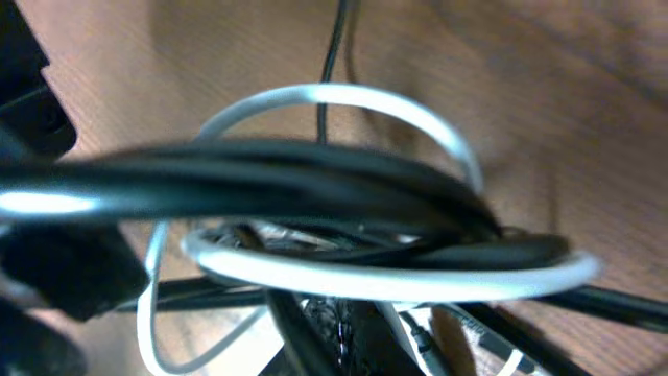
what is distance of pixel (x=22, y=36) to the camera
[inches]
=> 3.7 inches
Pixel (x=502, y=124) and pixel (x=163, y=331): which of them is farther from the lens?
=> Pixel (x=163, y=331)
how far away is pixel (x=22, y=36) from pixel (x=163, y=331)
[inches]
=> 8.1 inches
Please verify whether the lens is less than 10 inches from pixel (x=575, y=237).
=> Yes
